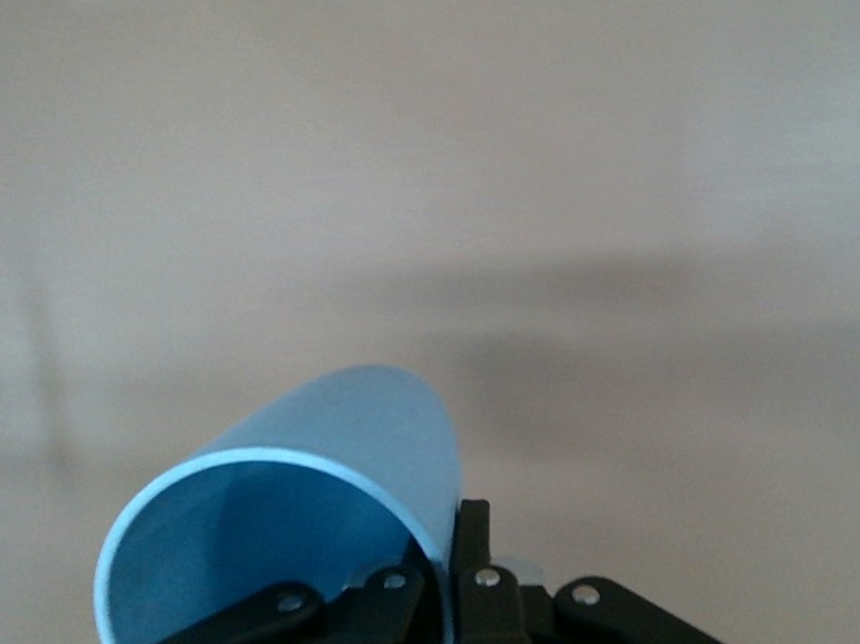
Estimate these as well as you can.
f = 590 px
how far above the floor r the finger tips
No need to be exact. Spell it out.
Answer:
Two hundred thirty-eight millimetres.
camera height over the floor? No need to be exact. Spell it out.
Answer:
Three hundred seventy-two millimetres.
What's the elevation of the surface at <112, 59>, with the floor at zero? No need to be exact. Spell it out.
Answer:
Zero millimetres.
